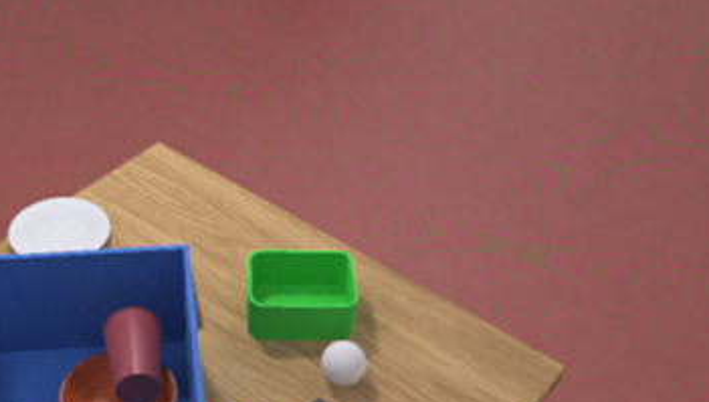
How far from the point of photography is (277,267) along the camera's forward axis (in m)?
1.28

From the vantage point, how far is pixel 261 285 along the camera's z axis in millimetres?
1295

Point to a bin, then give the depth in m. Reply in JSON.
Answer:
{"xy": [299, 287], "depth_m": 1.300}

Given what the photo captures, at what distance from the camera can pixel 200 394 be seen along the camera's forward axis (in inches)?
36.37

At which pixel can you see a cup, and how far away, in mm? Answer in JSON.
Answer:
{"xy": [134, 356], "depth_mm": 1022}

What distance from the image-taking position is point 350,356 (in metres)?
1.14

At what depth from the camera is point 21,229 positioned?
1.32m

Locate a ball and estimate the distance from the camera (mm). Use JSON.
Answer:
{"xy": [344, 362], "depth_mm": 1138}

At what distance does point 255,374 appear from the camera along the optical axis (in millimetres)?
1171
